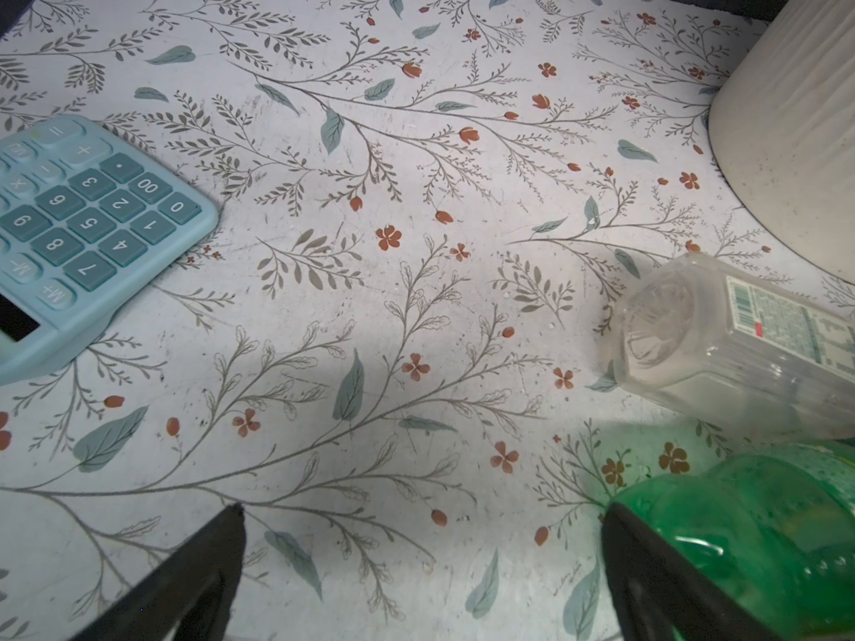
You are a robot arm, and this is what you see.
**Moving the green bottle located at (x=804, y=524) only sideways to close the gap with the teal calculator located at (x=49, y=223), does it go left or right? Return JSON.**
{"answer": "left"}

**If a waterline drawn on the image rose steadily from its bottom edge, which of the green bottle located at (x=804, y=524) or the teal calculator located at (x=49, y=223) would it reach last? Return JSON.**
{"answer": "the teal calculator"}

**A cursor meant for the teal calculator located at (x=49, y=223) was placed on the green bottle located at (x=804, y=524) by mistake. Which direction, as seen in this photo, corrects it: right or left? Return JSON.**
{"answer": "left"}

